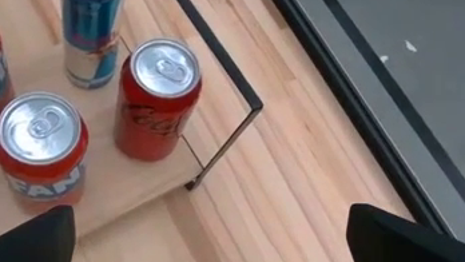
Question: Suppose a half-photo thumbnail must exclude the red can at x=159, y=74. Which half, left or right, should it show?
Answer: right

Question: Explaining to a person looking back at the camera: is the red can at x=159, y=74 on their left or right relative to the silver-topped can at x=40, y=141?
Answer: left

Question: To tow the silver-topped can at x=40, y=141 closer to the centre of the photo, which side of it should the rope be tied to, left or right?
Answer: right

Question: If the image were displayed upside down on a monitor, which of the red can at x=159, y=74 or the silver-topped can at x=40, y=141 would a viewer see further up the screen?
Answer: the silver-topped can

